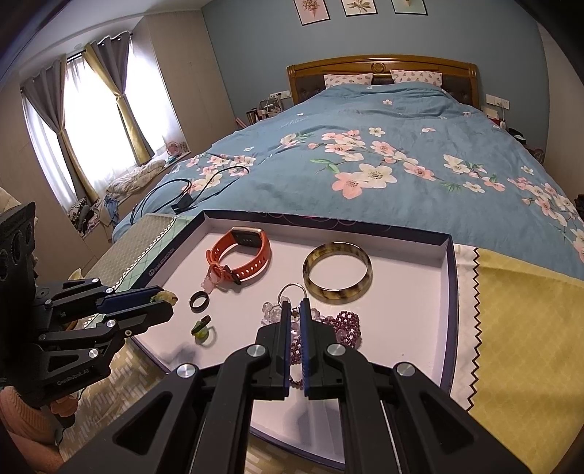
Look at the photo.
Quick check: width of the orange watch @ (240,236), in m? around 0.087 m
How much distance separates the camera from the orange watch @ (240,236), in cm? around 24.5 cm
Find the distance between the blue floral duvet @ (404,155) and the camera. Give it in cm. around 55.1 cm
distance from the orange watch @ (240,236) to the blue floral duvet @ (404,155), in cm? around 55.7 cm
